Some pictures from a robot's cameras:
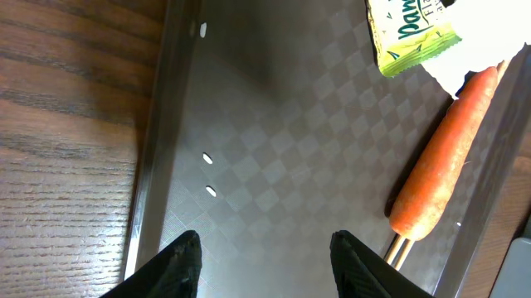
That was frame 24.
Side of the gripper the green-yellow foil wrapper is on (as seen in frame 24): right
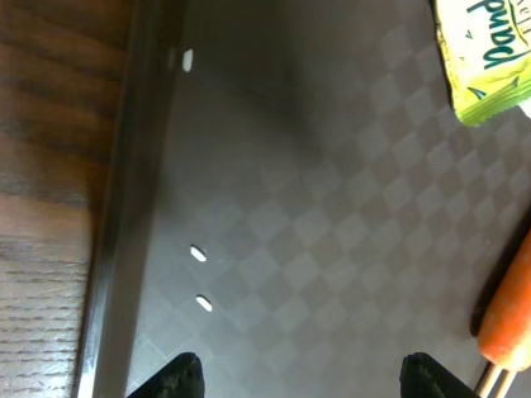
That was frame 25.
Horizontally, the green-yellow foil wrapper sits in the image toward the right.
